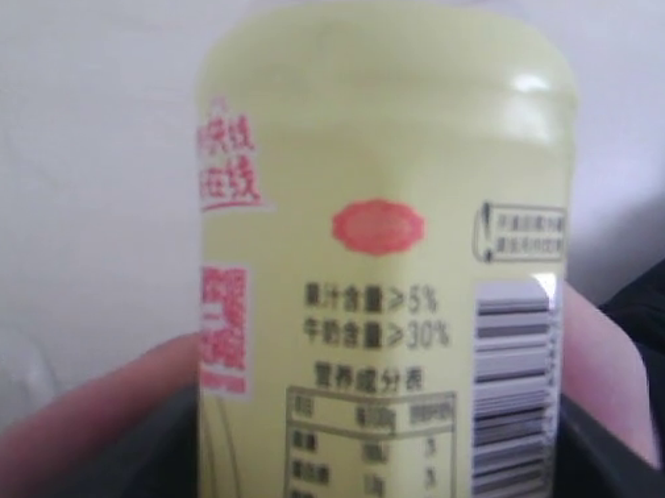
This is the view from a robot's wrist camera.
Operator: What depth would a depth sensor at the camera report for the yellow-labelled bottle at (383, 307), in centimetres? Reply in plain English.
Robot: About 7.6 cm from the camera.
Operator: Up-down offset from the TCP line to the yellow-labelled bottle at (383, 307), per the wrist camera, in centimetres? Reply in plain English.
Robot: Jog 4.1 cm up.
